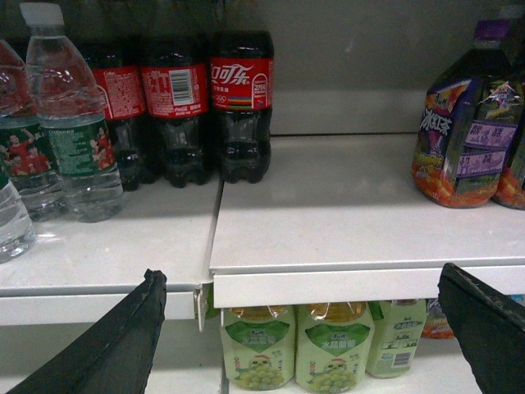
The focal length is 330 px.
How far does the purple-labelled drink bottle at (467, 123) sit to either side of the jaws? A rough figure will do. Right by 200 millimeters.
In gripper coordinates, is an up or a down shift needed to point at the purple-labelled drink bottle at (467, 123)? Down.
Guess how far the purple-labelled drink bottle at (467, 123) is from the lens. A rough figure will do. 351 millimeters.
